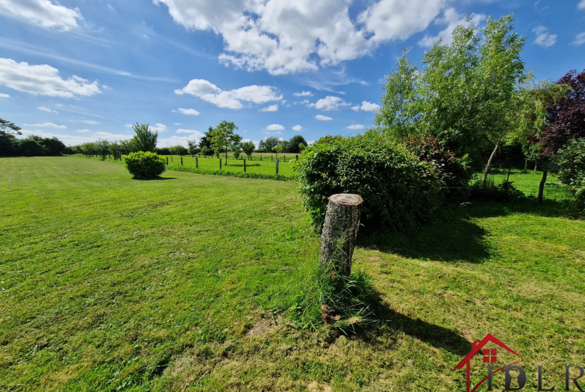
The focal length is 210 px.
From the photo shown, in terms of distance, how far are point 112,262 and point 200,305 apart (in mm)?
2207

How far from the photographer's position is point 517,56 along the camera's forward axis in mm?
8633

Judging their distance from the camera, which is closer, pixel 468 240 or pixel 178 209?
pixel 468 240

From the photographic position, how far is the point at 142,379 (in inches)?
73.5

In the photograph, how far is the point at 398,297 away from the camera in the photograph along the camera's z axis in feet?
9.45

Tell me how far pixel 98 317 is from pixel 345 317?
9.65 feet

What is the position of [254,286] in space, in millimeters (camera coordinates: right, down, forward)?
(-565, 1343, 3090)

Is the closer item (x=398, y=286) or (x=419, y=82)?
(x=398, y=286)

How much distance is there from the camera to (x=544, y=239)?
4.66 metres

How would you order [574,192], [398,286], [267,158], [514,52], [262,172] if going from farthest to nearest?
[267,158], [262,172], [514,52], [574,192], [398,286]

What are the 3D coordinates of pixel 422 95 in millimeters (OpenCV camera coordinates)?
(6699, -5194, 10766)

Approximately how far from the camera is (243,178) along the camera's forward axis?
16.5m

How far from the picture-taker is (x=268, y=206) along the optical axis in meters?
7.66

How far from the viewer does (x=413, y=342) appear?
7.26 feet

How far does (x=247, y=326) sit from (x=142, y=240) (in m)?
3.58

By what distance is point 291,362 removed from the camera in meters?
2.02

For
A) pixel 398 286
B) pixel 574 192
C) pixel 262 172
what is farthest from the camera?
pixel 262 172

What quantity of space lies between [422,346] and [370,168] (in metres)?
3.34

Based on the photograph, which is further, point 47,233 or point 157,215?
point 157,215

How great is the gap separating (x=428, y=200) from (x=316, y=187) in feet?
10.5

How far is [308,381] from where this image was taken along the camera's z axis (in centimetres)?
185

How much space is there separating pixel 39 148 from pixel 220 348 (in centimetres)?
8551

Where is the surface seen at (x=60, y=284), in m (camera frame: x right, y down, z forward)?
(-3.36, 1.29, 3.03)
